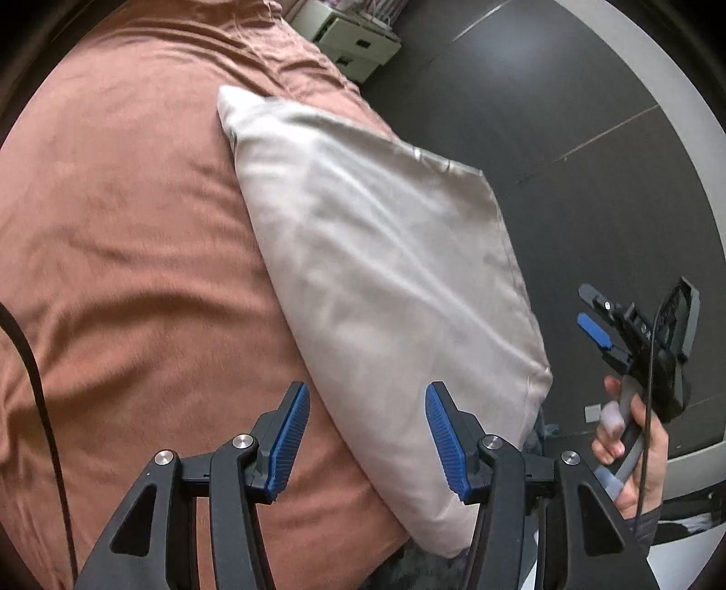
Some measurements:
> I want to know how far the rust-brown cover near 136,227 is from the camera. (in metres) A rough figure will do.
Approximately 0.13 metres.
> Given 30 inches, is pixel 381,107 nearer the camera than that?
No.
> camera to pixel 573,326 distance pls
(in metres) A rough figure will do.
Approximately 0.91 metres.
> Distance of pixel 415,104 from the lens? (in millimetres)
Approximately 974 millimetres.
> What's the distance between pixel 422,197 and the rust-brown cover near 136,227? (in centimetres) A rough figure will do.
Approximately 25 centimetres.
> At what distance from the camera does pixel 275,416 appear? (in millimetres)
Approximately 90 millimetres.
